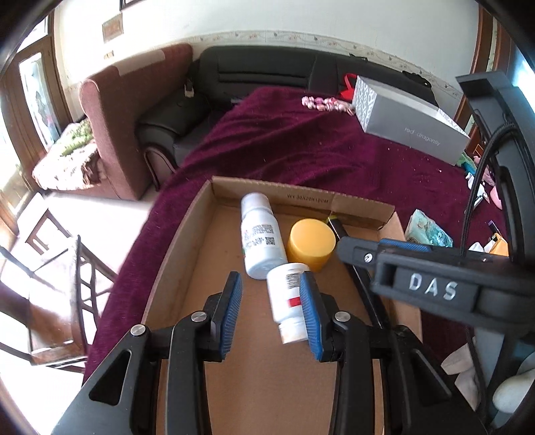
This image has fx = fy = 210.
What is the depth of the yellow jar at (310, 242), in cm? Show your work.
True size ≈ 3.8 cm
Edges: (289, 233), (332, 252)
Size in pixels = sqrt((332 - 289)^2 + (252 - 233)^2) = 47 px
Depth = focal length * true size / size in pixels = 210 * 3.8 / 47 = 17.0 cm
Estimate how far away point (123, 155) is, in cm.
90.5
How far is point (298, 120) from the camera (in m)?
0.364
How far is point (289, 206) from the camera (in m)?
0.210
